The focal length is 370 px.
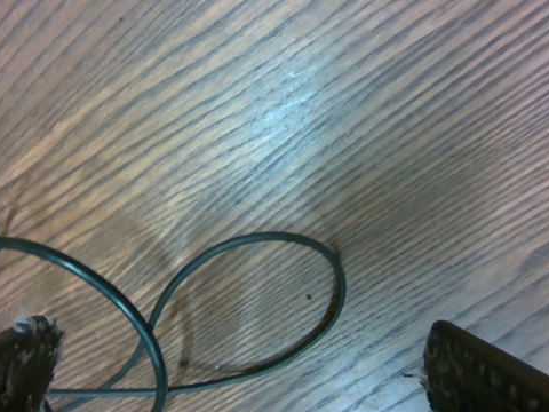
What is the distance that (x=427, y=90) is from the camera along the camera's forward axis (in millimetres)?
155

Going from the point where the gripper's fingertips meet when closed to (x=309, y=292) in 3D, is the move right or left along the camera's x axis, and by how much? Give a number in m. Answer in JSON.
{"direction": "right", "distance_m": 0.023}

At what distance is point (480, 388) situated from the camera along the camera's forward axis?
78mm

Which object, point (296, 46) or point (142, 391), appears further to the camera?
point (142, 391)

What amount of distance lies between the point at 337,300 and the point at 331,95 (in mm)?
89

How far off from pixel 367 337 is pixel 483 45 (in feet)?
0.42

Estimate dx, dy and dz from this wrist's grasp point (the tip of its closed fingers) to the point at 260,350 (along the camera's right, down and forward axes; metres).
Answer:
(0.000, 0.033, 0.079)

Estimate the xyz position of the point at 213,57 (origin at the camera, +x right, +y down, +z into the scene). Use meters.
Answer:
(-0.028, -0.066, 0.164)

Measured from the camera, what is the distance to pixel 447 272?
0.16 m

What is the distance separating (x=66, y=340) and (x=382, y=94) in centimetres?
19.6

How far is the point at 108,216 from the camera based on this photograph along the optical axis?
0.582 ft

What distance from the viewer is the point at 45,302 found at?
0.19 metres

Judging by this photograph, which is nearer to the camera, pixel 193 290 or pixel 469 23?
pixel 469 23

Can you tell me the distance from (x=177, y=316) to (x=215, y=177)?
2.76 inches

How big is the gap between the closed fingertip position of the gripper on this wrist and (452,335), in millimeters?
49

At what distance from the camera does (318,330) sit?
0.17 meters

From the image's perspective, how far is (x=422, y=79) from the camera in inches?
6.08

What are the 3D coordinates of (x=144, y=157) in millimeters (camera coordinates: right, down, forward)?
(-62, -23, 172)

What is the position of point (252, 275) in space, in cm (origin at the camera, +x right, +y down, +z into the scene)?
(-1.1, 3.2, 17.1)

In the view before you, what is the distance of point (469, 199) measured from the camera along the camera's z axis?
156 millimetres

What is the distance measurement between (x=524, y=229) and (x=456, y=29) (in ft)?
0.28

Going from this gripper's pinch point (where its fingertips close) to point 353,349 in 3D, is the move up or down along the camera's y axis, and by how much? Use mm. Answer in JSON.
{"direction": "down", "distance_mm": 30}

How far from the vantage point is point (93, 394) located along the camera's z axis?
0.19m

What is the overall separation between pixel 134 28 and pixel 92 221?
95 millimetres
